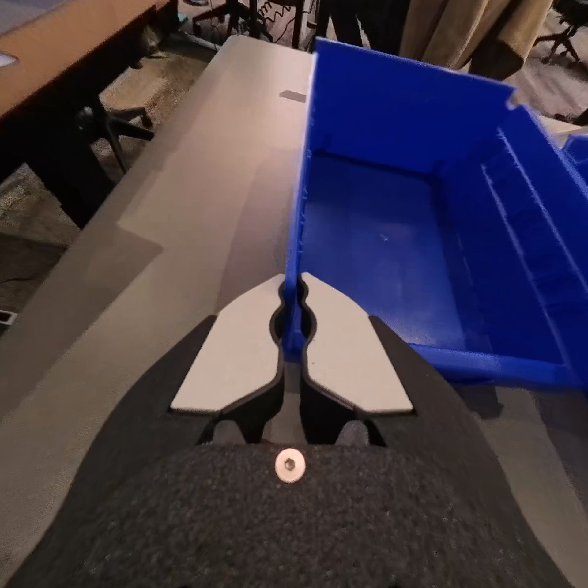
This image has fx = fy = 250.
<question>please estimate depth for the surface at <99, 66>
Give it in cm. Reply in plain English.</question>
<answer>In this image, the depth of the surface at <99, 66> is roughly 26.1 cm.</answer>
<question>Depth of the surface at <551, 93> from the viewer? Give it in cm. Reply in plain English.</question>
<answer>Seen from the camera, the surface at <551, 93> lies at a depth of 257.7 cm.</answer>
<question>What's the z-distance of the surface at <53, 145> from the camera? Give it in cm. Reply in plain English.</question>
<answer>The distance from the camera to the surface at <53, 145> is 28.1 cm.</answer>
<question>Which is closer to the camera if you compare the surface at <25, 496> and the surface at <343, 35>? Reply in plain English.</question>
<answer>Depth-wise, of the surface at <25, 496> and the surface at <343, 35>, the nearer is the surface at <25, 496>.</answer>
